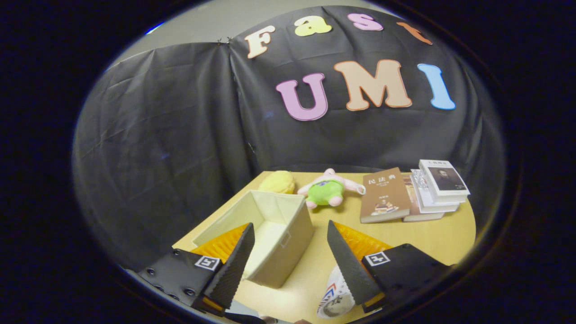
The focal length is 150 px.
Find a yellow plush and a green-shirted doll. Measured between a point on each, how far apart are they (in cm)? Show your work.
Yellow plush: at (276, 182), depth: about 62.3 cm
Green-shirted doll: at (330, 189), depth: about 47.1 cm
Gap in the image plane: about 19.2 cm
Depth gap = 62.3 - 47.1 = 15.2 cm
Straight-line distance = sqrt(gap in the image plane^2 + depth gap^2) = sqrt(19.2^2 + 15.2^2) = 24.5 cm
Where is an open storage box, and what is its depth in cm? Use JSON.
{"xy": [270, 234], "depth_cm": 43.8}
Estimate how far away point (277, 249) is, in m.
0.237
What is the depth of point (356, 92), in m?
0.608
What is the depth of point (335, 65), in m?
0.573
